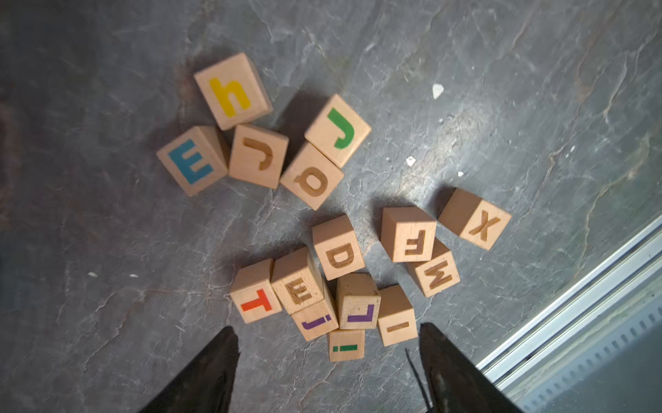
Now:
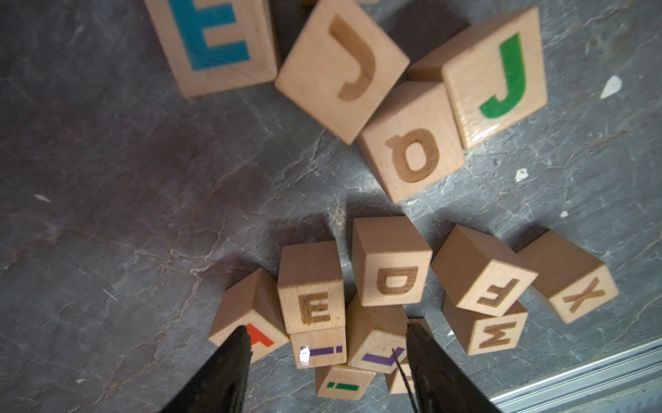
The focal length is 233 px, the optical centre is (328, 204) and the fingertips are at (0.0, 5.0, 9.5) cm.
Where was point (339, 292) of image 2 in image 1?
[309, 274]
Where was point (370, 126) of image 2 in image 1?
[282, 176]
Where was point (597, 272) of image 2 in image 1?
[480, 206]
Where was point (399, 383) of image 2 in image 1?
[386, 336]
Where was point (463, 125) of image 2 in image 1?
[331, 156]
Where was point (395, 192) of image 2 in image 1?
[312, 204]
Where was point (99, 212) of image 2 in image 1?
[164, 274]
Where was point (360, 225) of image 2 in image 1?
[314, 230]
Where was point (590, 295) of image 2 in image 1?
[489, 223]
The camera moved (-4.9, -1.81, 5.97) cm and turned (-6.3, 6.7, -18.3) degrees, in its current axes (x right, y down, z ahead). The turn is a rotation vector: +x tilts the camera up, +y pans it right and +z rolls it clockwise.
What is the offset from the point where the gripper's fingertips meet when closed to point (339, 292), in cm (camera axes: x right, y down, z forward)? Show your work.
Match in image 1: (309, 274)
Lens distortion: small
Without the rotation = (309, 274) rotated by (6.3, -6.7, 18.3) degrees = (265, 235)
Shift in x = 265 - 339 = -74 px
Pixels from centre = 265 - 328 = -63 px
Depth = (focal length * move right - pixels from centre * move ahead) / shift = (233 * (-4.9) - (-63) * 5.97) / (-74) = (-1141.7 - (-376.11)) / (-74) = -765.59 / (-74) = 10.3 cm
Right of the camera ≈ 0.5 cm
Down from the camera ≈ 3.6 cm
From the fingertips = (right, down, depth) - fingertips = (0.5, 3.6, 10.3) - (0.0, 5.0, 9.5) = (0.5, -1.4, 0.8) cm
Between the fingers? maybe
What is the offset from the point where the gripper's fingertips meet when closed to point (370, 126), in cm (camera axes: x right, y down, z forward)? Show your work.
Match in image 1: (282, 176)
Lens distortion: small
Without the rotation = (282, 176) rotated by (6.3, -6.7, 18.3) degrees = (268, 130)
Shift in x = 268 - 370 = -102 px
Pixels from centre = 268 - 328 = -60 px
Depth = (focal length * move right - pixels from centre * move ahead) / shift = (233 * (-4.9) - (-60) * 5.97) / (-102) = (-1141.7 - (-358.2)) / (-102) = -783.5 / (-102) = 7.7 cm
Right of the camera ≈ 1.4 cm
Down from the camera ≈ -2.4 cm
From the fingertips = (right, down, depth) - fingertips = (1.4, -2.4, 7.7) - (0.0, 5.0, 9.5) = (1.4, -7.4, -1.8) cm
Between the fingers? no
